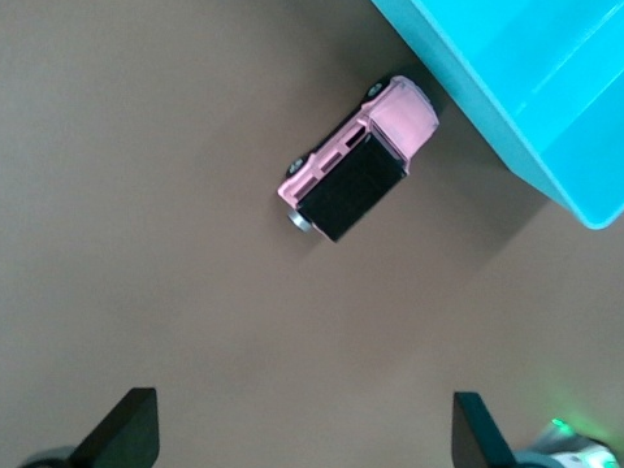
How far forward along the tool axis does the turquoise bin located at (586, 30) sit relative to the gripper's fingertips?
Options: 5.6 in | 18.1 in | 10.1 in | 3.1 in
Answer: 10.1 in
How far forward along the tool axis does the car sit relative to the gripper's fingertips?
Options: 5.1 in | 3.5 in | 7.2 in
Answer: 7.2 in
Is the tool tip left of the turquoise bin?
Options: Yes | No
Answer: Yes
If I want the fingers aimed exactly at the car, how do I shift them without going forward?
Options: 0.2 in to the right / 2.4 in down | 0.2 in to the right / 2.4 in up
Answer: 0.2 in to the right / 2.4 in up
Self-check: in my camera frame, up or down to aim at the turquoise bin?
Options: up | down
Answer: up
